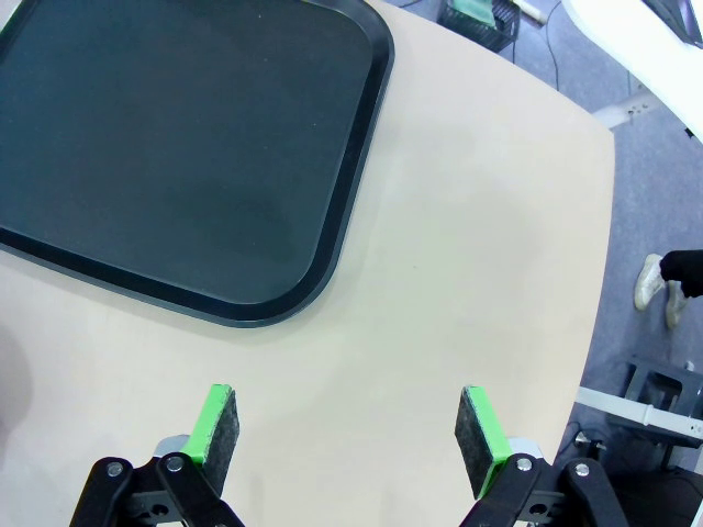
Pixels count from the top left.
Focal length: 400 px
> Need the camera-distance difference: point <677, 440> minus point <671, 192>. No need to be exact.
-17 in.
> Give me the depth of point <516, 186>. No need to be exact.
12 in.
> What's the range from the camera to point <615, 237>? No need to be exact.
54 in.
